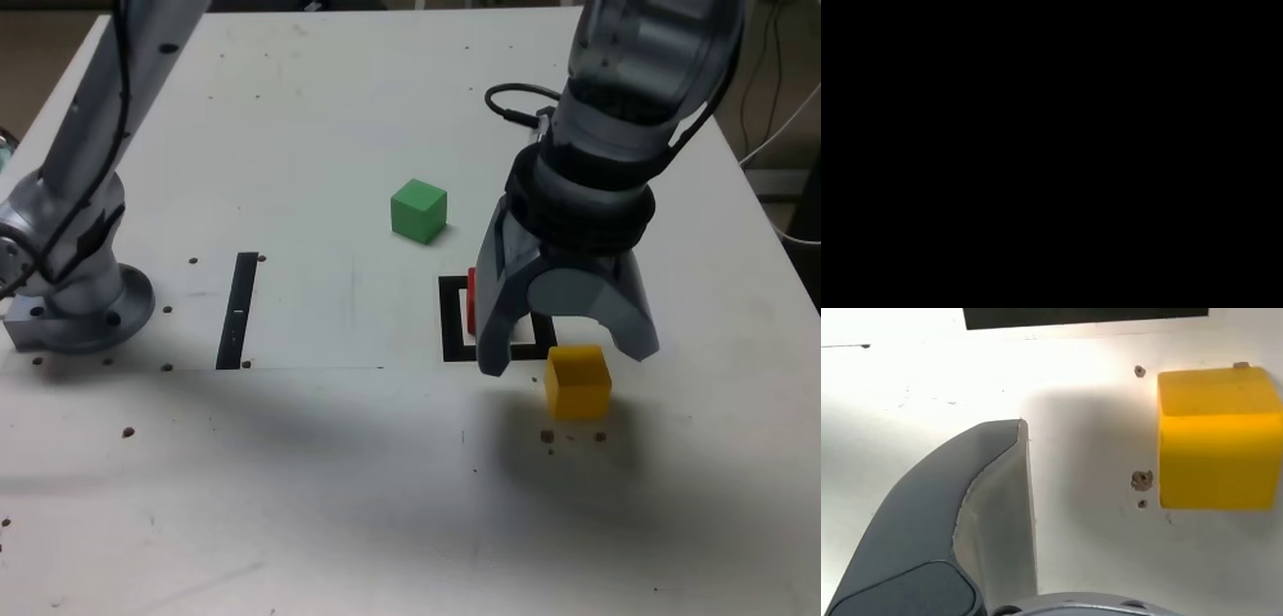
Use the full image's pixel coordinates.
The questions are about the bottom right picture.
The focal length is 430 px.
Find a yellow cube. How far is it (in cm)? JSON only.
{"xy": [1221, 437], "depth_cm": 14.3}
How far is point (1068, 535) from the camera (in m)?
0.240
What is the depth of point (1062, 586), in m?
0.265
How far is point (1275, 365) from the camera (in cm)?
16.5
